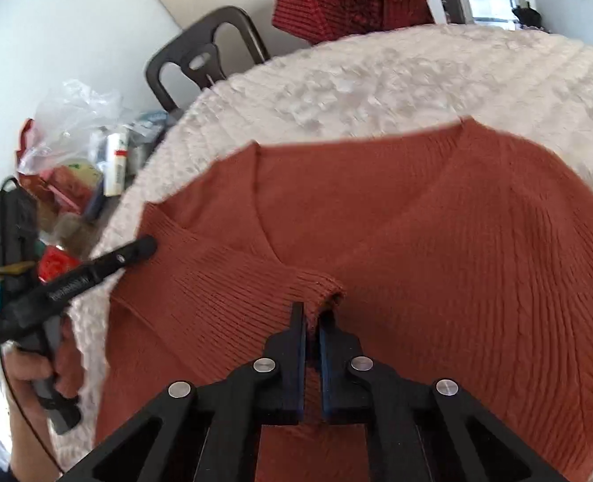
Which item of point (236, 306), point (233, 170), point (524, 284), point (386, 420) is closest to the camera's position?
point (386, 420)

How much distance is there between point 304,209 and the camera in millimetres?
176

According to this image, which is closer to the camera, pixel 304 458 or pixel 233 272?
pixel 304 458

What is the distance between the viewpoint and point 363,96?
0.23 meters

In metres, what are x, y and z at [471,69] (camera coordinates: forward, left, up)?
(0.190, -0.171, 0.172)

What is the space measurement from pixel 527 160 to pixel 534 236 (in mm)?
51

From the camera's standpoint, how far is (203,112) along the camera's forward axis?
443mm

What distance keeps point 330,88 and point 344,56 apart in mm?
101

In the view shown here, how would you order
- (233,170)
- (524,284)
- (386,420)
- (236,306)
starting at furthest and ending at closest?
(233,170), (236,306), (524,284), (386,420)

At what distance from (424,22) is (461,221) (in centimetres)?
59.6

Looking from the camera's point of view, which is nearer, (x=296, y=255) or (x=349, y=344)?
(x=349, y=344)

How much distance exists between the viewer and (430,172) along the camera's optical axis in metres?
0.14

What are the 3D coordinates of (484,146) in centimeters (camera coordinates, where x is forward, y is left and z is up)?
(12.7, -11.1, 5.7)

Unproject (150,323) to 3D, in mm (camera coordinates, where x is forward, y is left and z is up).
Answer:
(178, 110, -62)

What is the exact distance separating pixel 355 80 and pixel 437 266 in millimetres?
238

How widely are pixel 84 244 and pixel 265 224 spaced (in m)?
0.49

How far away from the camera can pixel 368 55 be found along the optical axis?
0.944 feet

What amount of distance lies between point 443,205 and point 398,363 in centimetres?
8.3

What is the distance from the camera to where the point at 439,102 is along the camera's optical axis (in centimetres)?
18.4

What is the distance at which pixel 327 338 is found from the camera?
0.09 meters

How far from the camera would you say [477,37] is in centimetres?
21.8

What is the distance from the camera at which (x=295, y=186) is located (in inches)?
7.58
